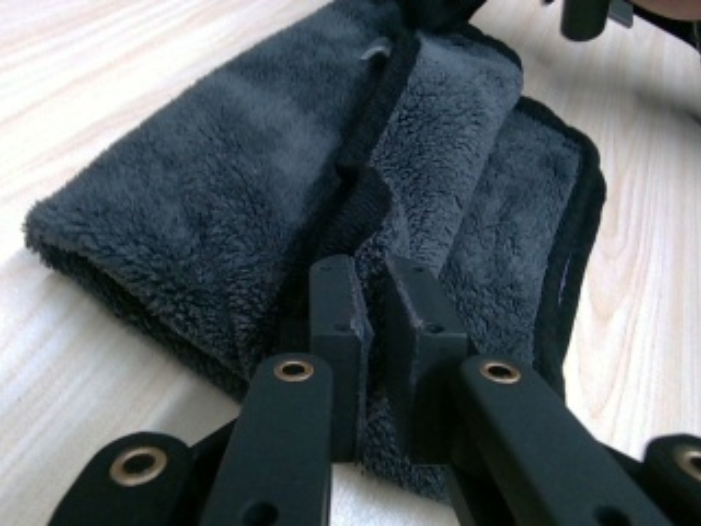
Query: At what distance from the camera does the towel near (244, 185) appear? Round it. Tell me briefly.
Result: Approximately 14 cm.
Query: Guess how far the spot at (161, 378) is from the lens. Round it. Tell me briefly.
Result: 13 cm from the camera.
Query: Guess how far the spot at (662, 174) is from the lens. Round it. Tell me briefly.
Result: That's 27 cm.
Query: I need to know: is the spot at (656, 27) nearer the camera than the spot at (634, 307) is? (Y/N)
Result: N
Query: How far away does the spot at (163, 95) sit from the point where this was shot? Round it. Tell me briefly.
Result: It's roughly 18 cm from the lens.
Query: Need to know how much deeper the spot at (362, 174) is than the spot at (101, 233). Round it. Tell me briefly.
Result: About 5 cm further away.
